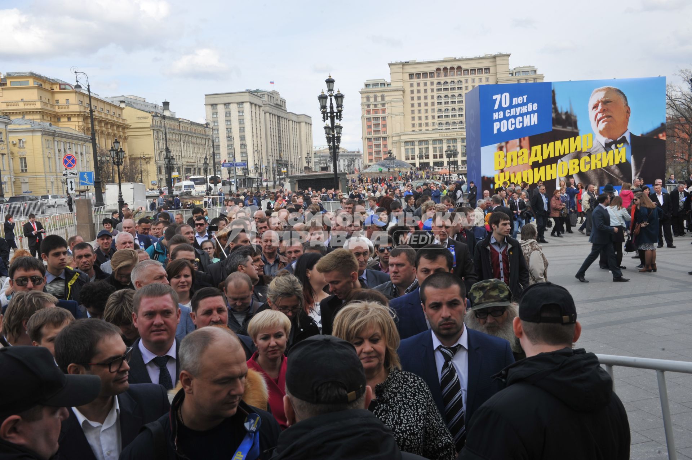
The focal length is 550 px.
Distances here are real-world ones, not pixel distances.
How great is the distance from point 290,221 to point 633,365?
760cm

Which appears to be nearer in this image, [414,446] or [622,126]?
[414,446]

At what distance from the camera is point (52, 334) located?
3.64 metres

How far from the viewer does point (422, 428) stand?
8.50 feet

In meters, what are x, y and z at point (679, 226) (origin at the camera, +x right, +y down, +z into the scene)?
(11.24, -0.11, 18.53)

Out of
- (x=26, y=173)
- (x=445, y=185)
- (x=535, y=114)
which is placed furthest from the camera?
(x=26, y=173)

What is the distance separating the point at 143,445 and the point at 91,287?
3284mm

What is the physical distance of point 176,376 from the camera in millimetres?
3809

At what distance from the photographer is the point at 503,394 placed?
7.16 ft

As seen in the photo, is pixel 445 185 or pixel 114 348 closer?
pixel 114 348

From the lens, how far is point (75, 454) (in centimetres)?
266

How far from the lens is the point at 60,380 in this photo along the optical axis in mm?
1988

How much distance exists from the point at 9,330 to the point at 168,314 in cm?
127

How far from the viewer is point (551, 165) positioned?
25031mm

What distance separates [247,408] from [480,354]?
1.49 m

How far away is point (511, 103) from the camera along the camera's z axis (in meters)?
24.5

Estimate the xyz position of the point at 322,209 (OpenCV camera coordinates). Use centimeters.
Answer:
(-79, -70, 1834)

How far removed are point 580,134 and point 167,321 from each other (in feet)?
81.9

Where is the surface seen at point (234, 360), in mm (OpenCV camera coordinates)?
(-507, 593, 2502)

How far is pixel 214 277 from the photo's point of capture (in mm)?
7129

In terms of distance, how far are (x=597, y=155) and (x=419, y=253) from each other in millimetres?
23339

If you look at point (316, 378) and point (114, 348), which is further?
point (114, 348)

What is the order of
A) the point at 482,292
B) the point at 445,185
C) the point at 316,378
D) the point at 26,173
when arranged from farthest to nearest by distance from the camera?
the point at 26,173, the point at 445,185, the point at 482,292, the point at 316,378
